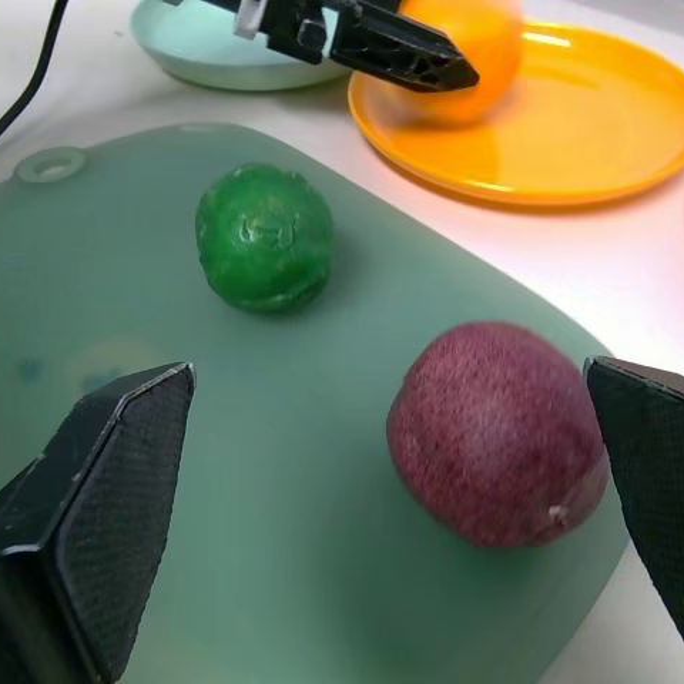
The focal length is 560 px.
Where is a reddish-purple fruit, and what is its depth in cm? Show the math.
Position in the image: (492, 426)
Endpoints: (420, 356), (583, 519)
Apparent span = √((583 − 420)² + (519 − 356)²) = 231 px
True span ≈ 6.0 cm
Depth = focal length × true span / apparent span = 560 × 6.0 / 231 = 14.5 cm
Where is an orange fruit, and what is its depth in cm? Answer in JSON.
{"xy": [482, 27], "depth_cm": 28.6}
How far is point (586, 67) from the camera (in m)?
0.350
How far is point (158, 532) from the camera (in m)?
0.081
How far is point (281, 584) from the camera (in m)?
0.156
